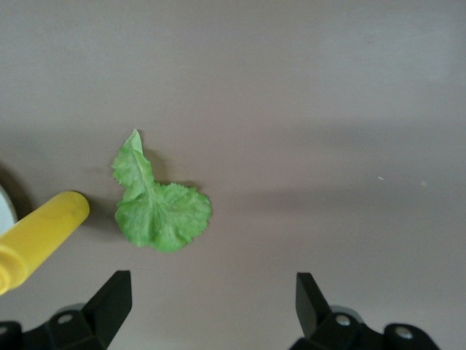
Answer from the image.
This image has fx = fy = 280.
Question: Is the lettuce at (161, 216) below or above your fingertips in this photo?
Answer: Above.

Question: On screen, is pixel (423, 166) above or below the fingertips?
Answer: Above.

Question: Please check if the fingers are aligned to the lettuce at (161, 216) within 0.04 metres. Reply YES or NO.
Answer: NO

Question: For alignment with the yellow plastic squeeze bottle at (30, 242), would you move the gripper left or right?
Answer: Left.

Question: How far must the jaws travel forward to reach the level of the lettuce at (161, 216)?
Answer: Approx. 21.2 centimetres.

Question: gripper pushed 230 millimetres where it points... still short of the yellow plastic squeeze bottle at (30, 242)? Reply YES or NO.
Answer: NO

